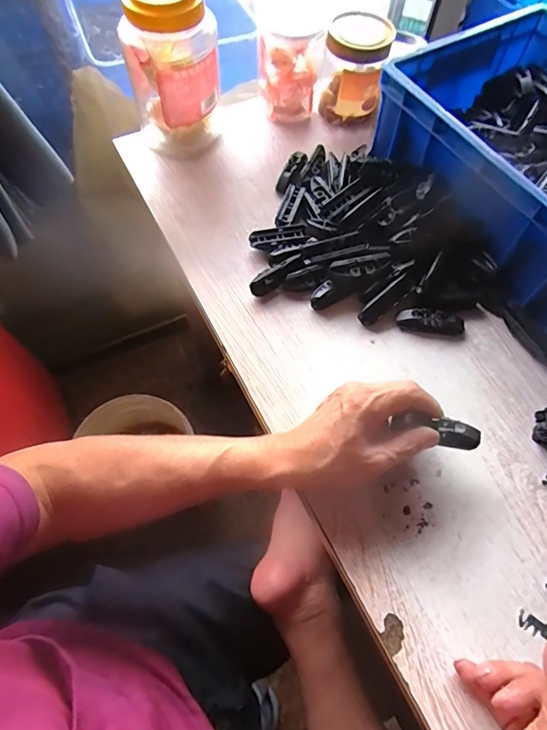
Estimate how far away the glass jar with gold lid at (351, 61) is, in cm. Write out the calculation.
Opposite edges: (367, 12), (338, 124)
Physical size ≈ 15.7 cm
Apparent size = √((367 - 338)² + (124 - 12)²) = 116 px
Focal length ≈ 430 px
Depth = focal length × physical size / apparent size = 430 × 15.7 / 116 = 58.2 cm
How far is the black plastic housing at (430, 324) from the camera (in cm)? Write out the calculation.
Opposite edges: (395, 318), (464, 326)
Physical size ≈ 7.5 cm
Apparent size = √((464 - 395)² + (326 - 318)²) = 69 px
Depth = focal length × physical size / apparent size = 430 × 7.5 / 69 = 46.7 cm
